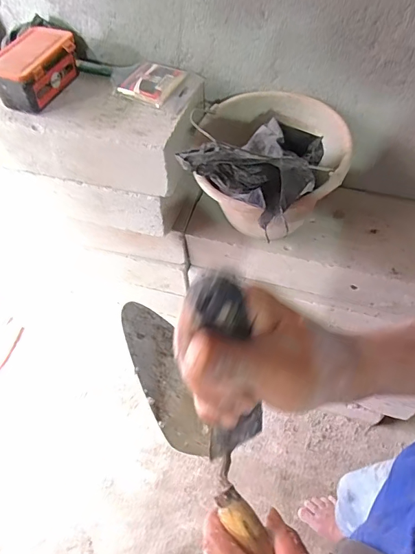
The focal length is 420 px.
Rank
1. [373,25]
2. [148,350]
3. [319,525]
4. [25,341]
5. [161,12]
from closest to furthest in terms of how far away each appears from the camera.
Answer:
[148,350] < [373,25] < [161,12] < [319,525] < [25,341]

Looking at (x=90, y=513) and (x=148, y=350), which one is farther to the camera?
(x=90, y=513)

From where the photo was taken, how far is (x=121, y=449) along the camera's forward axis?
1210 millimetres

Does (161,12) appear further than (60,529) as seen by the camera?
No

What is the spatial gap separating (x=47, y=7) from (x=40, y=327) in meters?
0.93

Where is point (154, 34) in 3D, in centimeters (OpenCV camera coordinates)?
(-8.9, -41.2, 70.7)

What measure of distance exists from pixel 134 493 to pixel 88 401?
300 mm

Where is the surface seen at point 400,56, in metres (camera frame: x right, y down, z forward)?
(0.286, -0.327, 0.617)

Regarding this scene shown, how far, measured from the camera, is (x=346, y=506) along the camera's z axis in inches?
31.88

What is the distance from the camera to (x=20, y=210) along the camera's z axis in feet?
4.64

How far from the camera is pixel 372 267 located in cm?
71.7

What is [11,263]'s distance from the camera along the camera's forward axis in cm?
142.4

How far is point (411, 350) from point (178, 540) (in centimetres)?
106.1

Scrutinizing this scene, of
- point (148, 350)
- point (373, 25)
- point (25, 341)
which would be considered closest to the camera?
point (148, 350)

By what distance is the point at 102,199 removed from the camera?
0.73 m

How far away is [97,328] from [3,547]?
2.020ft

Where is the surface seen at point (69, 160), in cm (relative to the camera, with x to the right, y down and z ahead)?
(-22.5, -18.9, 67.7)

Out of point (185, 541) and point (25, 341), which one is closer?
point (185, 541)

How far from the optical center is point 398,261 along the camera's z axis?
2.382 ft

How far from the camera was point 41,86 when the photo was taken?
0.64m

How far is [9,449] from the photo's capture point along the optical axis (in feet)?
4.10

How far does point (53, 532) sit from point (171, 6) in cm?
125.0

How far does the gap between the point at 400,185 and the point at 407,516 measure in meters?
0.60
